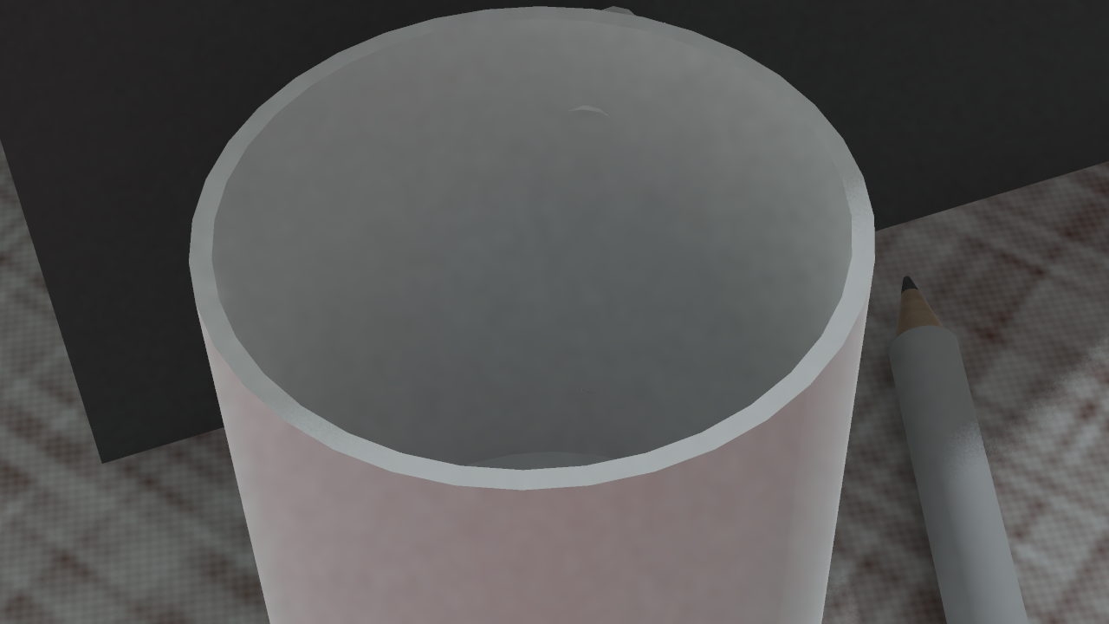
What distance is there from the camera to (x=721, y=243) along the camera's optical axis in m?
0.303

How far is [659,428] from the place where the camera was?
0.346 metres

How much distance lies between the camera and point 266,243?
0.919 feet

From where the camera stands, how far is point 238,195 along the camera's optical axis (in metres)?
0.266

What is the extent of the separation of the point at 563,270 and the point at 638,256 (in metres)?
0.014

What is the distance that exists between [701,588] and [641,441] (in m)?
0.104

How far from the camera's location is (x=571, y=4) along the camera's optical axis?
0.329 metres

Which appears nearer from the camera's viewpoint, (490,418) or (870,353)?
(490,418)

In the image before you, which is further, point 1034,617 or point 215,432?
point 215,432

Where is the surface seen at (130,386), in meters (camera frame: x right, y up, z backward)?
(-0.079, -0.014, -0.353)

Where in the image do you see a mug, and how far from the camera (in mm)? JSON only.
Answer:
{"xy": [537, 328], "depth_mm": 334}

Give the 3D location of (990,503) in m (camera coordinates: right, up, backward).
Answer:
(0.078, -0.034, -0.339)

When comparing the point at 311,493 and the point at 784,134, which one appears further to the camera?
the point at 784,134

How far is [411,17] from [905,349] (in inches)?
4.64

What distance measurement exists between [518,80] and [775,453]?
8.4 centimetres

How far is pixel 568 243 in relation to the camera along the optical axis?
1.044ft

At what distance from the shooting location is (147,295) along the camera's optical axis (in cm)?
33.9

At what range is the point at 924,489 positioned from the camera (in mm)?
345
